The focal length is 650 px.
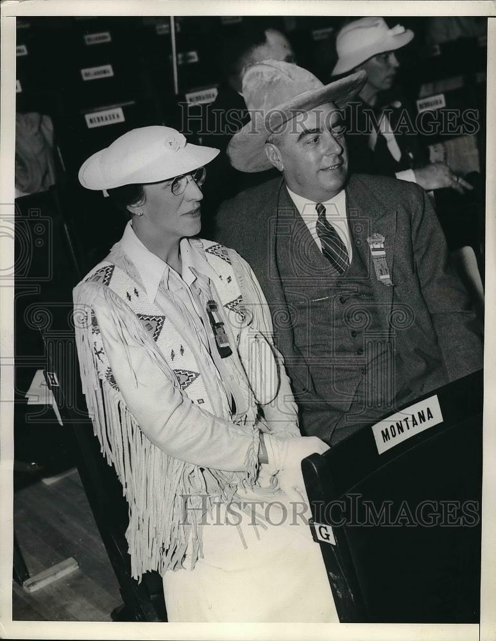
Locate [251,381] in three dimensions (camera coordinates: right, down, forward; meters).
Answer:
(0.01, 0.16, 1.65)

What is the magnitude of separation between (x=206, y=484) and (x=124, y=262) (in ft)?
1.94

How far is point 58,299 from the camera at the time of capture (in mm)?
1640

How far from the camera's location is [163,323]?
1574mm

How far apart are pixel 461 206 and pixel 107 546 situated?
4.33 feet

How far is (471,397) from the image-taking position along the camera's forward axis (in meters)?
1.68

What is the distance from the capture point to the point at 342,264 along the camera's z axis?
1.67 meters

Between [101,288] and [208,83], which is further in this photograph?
[208,83]

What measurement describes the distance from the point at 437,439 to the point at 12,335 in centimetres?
113

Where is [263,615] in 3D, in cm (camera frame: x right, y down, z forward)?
(4, 78, 171)

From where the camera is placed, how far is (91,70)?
2.04 metres

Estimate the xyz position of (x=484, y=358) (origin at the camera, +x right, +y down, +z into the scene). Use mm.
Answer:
(643, 103, 1758)

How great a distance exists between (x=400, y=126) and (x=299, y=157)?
1.14ft

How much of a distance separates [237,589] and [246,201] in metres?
1.01

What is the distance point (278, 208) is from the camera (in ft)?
5.46

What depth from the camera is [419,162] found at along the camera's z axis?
1.83 meters

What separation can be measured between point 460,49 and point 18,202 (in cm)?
141

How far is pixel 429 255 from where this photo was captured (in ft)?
5.63

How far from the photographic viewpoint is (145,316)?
1564 mm
